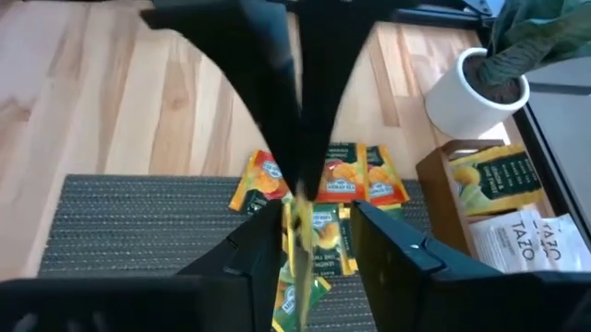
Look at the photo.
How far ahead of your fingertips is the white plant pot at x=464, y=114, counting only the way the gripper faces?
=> about 0.269 m
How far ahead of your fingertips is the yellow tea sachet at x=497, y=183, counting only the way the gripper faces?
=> about 0.197 m
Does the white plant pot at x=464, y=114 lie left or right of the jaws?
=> right
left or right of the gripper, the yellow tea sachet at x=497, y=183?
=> right
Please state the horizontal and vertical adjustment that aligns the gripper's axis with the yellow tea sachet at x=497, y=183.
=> right: 0.207 m, then down: 0.075 m
